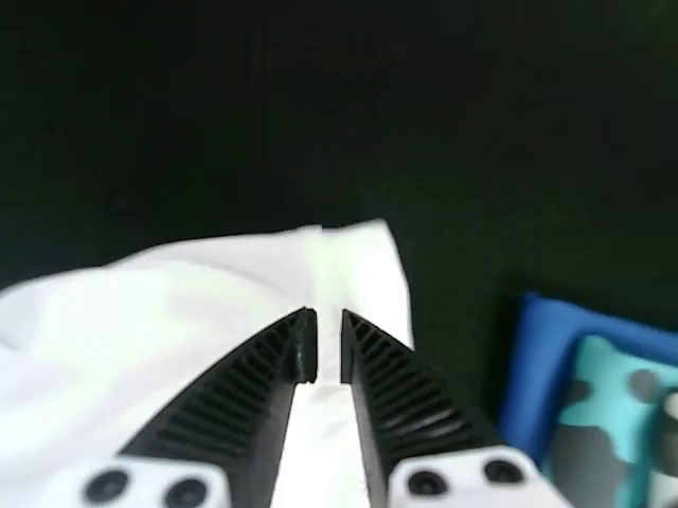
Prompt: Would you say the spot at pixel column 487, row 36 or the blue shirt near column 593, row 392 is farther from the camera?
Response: the spot at pixel column 487, row 36

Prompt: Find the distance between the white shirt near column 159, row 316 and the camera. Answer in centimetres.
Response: 15.3 cm

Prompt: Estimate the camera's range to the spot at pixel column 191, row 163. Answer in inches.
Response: 6.5 in

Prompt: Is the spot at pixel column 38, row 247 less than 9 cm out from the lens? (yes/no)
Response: no

